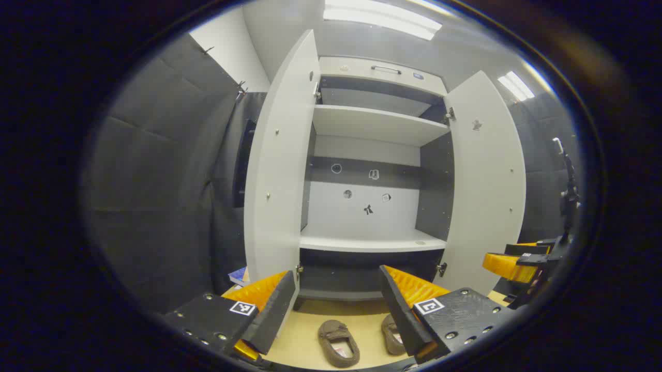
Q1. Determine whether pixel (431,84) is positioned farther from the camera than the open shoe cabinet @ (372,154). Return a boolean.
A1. false

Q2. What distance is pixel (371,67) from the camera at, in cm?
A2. around 46.6 cm

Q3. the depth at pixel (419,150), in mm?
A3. around 732 mm

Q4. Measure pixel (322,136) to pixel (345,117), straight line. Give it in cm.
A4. around 21.7 cm

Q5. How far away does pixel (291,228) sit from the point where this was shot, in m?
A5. around 0.359 m

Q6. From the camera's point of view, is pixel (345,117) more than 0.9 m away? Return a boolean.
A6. false

